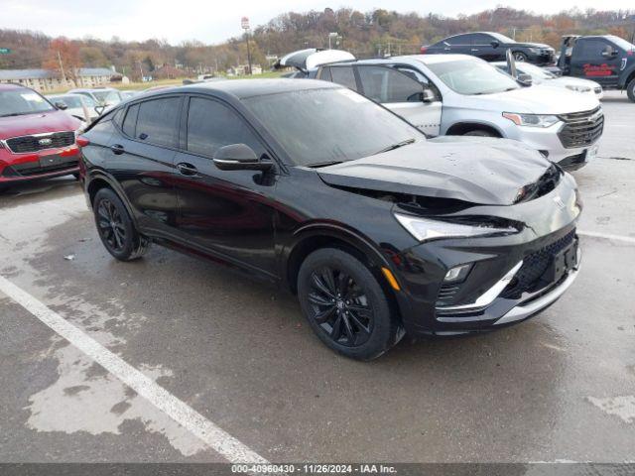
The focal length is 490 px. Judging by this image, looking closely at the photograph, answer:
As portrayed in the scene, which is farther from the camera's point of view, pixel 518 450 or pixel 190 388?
pixel 190 388

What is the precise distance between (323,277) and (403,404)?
2.86 ft

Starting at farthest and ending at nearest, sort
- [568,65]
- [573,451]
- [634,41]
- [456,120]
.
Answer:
1. [634,41]
2. [568,65]
3. [456,120]
4. [573,451]

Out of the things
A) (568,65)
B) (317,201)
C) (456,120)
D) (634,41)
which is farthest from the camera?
(634,41)

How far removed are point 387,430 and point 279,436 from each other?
0.56 m

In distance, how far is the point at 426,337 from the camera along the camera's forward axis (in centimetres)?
269

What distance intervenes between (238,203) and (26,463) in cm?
191

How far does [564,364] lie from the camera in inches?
116

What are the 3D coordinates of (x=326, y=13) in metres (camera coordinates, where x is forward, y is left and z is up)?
(62.34, -1.21, 28.85)

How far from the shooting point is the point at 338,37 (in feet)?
172

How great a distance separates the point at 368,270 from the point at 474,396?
0.92 metres

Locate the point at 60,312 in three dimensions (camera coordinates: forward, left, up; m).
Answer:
(3.98, 2.11, -0.61)

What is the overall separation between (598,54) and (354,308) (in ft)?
54.3

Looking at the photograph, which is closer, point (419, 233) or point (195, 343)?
point (419, 233)

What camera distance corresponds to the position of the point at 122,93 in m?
19.1

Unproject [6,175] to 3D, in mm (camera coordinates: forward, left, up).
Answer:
(7641, 4894, 991)

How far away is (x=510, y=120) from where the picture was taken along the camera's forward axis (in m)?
5.97

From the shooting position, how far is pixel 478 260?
98.3 inches

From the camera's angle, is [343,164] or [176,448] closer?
[176,448]

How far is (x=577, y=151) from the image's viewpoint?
5.96 metres

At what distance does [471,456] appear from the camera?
2.31m

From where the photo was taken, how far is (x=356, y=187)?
2820 mm

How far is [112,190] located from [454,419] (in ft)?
12.4
